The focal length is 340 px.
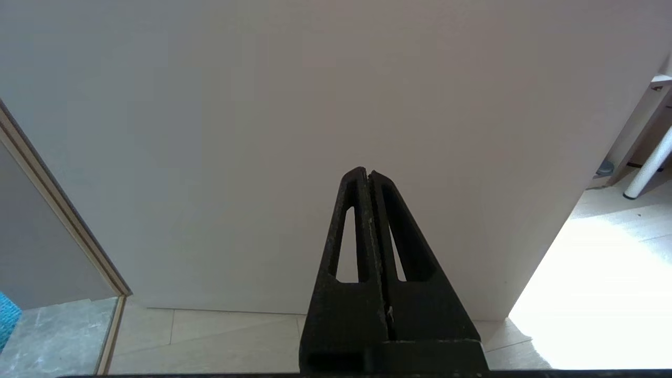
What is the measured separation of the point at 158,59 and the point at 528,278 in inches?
31.45

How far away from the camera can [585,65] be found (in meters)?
0.435

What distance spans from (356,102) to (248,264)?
0.424 meters

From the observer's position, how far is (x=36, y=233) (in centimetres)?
69.0

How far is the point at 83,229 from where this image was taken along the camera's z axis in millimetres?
685

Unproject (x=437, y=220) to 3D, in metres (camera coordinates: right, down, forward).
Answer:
(0.188, 0.044, 0.622)

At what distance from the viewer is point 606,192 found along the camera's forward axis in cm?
121.5

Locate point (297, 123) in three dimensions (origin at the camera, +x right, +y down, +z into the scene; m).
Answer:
(-0.053, -0.106, 0.495)

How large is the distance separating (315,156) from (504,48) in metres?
0.295

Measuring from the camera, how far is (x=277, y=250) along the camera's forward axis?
68.6cm

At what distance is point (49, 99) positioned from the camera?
18.61 inches

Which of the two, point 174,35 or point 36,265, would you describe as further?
point 36,265

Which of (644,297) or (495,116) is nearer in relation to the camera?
(495,116)

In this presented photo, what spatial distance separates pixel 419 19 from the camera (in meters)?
0.401

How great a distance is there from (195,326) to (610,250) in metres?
1.227

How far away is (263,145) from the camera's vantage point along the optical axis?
52.1 centimetres

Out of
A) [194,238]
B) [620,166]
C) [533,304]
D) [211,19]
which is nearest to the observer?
[211,19]

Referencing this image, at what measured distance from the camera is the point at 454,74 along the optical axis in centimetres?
44.6

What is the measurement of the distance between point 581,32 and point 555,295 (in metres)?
0.768

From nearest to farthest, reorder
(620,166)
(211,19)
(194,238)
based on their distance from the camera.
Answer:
(211,19) → (194,238) → (620,166)

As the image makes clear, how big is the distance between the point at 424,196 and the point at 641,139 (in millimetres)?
1100

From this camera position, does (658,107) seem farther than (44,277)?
Yes

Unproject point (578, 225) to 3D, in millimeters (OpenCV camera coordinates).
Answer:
(809, 94, 1111)
